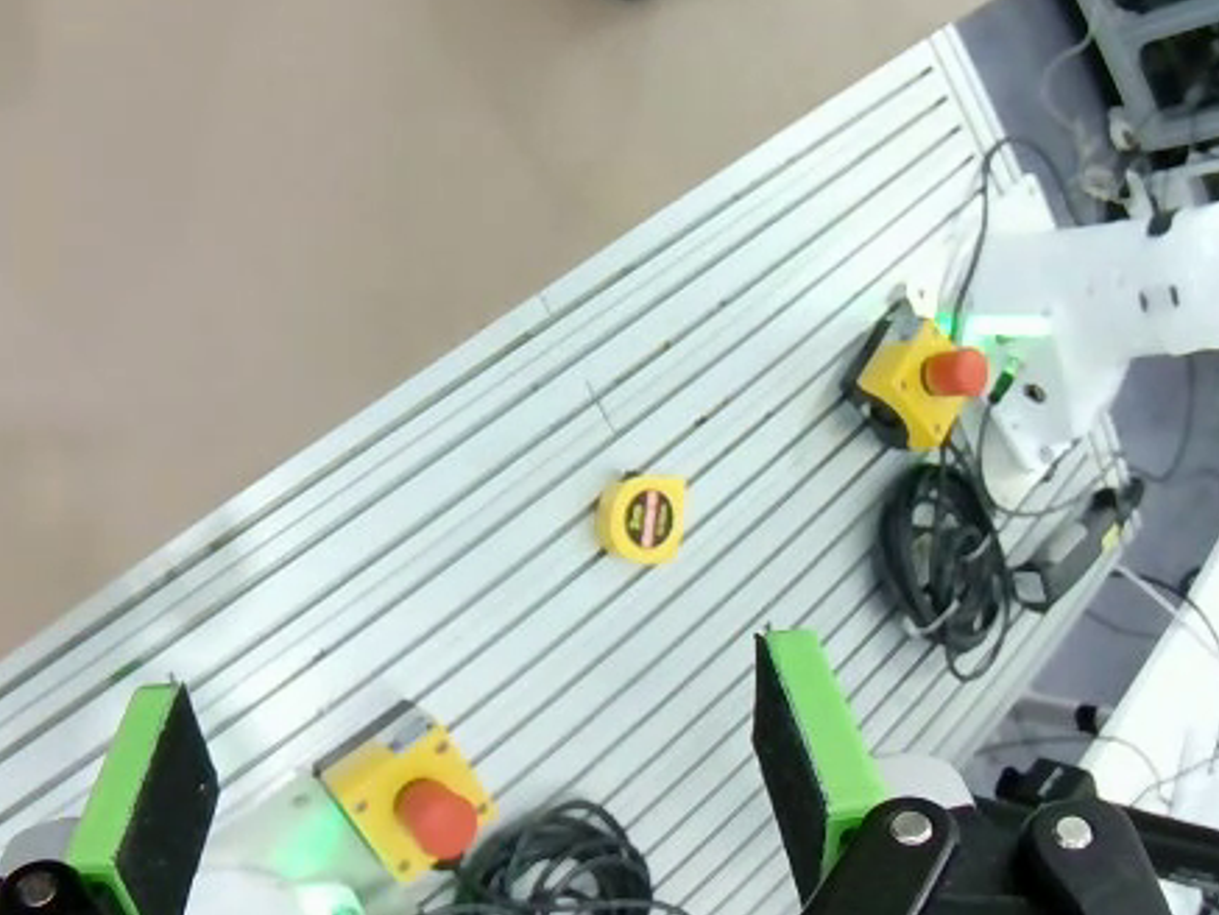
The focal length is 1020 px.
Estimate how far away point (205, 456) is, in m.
0.431
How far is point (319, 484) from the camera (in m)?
0.595
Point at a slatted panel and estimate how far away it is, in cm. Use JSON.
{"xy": [489, 467], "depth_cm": 63.8}
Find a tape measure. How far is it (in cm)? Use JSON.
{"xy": [642, 514], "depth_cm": 65.9}
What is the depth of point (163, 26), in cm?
42.5
